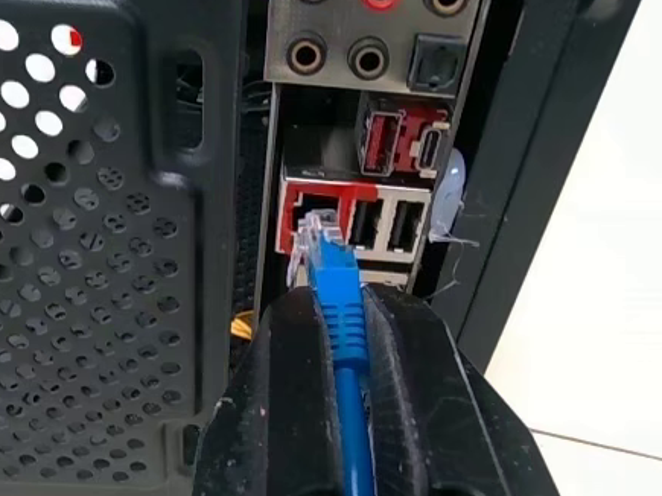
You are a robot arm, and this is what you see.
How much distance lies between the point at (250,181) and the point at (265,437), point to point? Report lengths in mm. 77 millimetres
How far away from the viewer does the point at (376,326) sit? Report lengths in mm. 81 millimetres
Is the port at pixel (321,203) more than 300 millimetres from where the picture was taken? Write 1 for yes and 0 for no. 0
